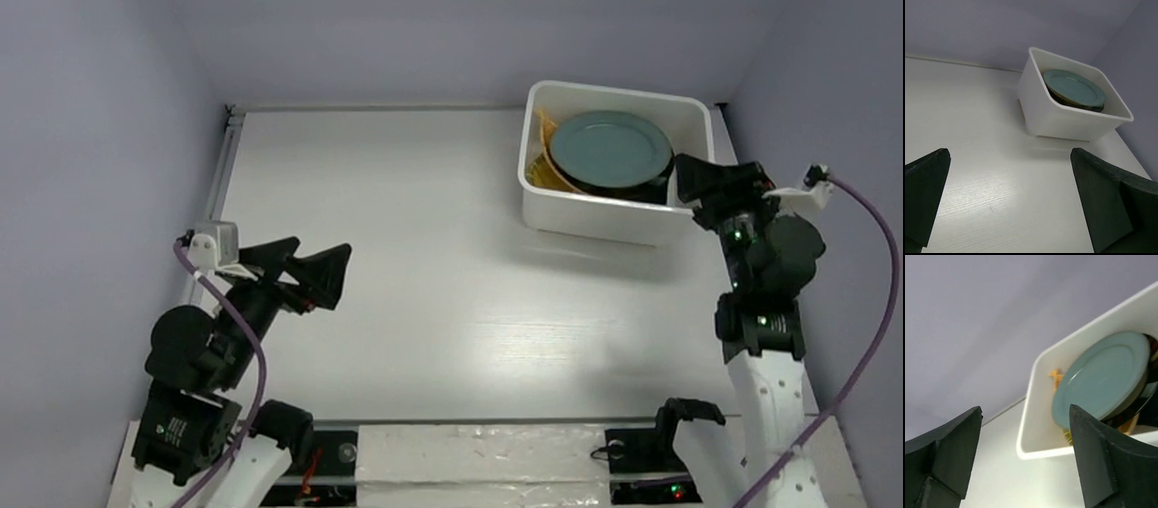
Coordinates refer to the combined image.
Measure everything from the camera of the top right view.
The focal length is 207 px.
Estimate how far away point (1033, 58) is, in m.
0.616
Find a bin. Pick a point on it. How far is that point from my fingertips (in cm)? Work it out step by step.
Where the fingertips would meet: at (1009, 151), depth ≈ 14.9 cm
Bin: at (1058, 118), depth ≈ 56.1 cm
Ahead = object depth − fingertip depth = 56.1 − 14.9 = 41.2 cm
Right of the fingertips ≈ 11.7 cm
Down from the fingertips ≈ -4.5 cm
Straight-line distance = √(ahead² + right² + down²) = √(41.2² + 11.7² + (-4.5)²) = 43.1 cm
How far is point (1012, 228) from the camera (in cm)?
44.5
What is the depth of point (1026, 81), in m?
0.642
